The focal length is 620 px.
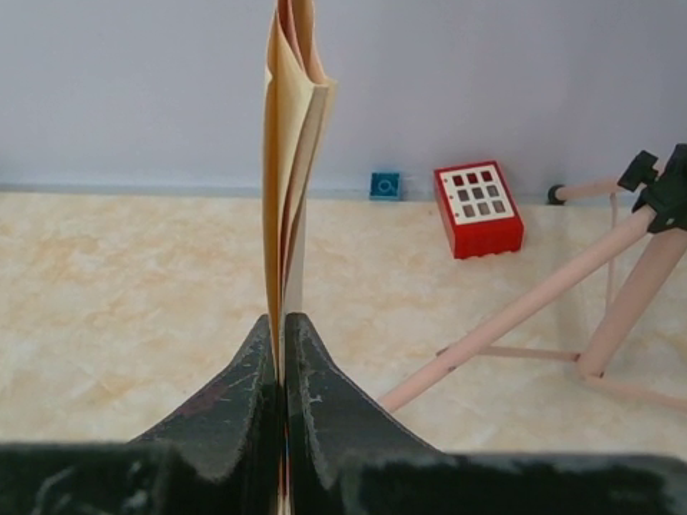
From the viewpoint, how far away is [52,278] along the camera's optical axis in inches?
25.31

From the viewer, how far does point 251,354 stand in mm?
114

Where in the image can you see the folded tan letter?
(295,108)

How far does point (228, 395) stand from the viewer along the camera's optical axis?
93 mm

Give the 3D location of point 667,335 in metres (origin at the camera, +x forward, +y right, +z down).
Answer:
(0.535, 0.269, 0.065)

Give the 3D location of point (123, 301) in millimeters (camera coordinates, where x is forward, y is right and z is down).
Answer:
(613, -223, 44)

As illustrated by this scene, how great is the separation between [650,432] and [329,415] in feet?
1.542

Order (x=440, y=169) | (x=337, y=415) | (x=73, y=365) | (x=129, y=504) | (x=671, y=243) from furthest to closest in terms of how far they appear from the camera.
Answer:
(x=440, y=169)
(x=73, y=365)
(x=671, y=243)
(x=337, y=415)
(x=129, y=504)

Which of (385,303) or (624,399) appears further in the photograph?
(385,303)

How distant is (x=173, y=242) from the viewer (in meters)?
0.661

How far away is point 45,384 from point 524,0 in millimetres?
546

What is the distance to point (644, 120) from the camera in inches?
23.53

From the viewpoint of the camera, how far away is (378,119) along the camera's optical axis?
0.633m

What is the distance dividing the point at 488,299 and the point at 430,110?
19.5cm

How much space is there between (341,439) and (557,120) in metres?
0.592

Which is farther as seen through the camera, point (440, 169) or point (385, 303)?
point (440, 169)

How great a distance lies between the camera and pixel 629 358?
0.523 metres

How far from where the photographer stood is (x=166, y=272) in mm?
633
